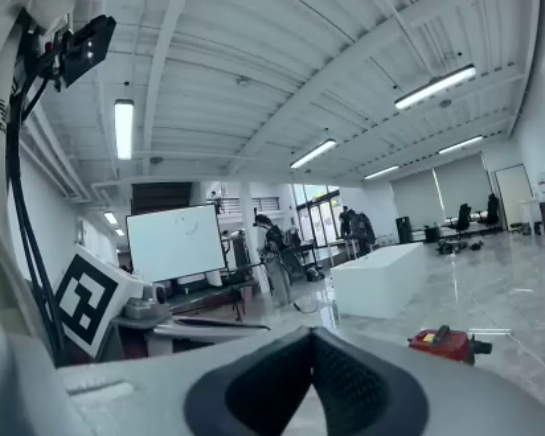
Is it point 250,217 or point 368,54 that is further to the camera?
point 250,217

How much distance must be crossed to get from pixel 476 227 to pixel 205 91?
297.25 inches

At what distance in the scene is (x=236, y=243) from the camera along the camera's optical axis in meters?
4.68

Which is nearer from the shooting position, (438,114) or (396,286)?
(396,286)

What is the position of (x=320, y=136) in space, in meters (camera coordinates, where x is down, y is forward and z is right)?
(-1.635, 3.738, 0.915)

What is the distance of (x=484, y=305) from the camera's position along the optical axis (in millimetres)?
1093

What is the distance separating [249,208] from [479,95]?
5374 millimetres

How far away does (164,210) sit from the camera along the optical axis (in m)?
2.60

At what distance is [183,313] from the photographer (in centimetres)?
342.0

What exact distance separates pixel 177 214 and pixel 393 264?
2.71 meters

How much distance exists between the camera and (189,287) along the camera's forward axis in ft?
13.70

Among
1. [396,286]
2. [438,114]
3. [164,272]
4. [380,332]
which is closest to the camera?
[380,332]

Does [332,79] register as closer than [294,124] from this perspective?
Yes

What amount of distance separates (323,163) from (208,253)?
3522mm

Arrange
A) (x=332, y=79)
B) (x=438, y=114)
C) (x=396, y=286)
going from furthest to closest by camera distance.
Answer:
(x=438, y=114) > (x=332, y=79) > (x=396, y=286)

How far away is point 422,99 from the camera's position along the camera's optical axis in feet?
8.36

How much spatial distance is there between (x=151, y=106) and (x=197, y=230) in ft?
5.28

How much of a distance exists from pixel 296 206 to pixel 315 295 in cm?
299.7

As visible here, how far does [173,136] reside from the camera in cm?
303.8

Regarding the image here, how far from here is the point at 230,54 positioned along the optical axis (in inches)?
70.96

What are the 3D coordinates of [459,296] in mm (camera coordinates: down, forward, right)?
(865, 1476, 1999)

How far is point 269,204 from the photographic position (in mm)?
5848

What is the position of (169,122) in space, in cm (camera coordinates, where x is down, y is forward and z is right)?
(-135.9, 267.3, -150.3)
